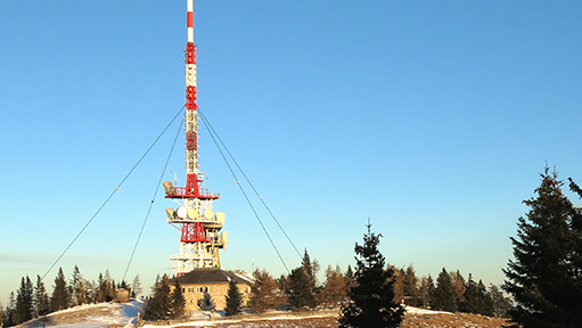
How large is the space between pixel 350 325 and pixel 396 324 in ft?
5.49

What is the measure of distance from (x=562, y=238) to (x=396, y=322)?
22.5 feet

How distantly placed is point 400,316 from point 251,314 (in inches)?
2070

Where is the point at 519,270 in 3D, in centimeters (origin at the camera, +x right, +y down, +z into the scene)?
(881, 413, 2262)

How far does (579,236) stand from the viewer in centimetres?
2169

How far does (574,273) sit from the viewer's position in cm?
2103

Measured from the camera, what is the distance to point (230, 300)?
74.0 m

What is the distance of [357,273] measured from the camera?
2197 cm

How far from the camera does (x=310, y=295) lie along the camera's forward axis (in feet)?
251

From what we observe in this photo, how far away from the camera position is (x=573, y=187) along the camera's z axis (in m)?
18.3

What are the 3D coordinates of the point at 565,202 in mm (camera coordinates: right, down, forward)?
(10441, 1489, 22546)

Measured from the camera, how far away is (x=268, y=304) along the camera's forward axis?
75700 mm

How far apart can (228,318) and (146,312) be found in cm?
1261

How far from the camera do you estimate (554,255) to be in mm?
21378

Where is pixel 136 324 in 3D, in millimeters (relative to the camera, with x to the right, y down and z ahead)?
(-18128, 18795, 67543)

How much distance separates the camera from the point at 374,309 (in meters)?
21.0

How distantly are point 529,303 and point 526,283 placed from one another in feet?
3.51

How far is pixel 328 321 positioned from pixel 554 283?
45.7 meters
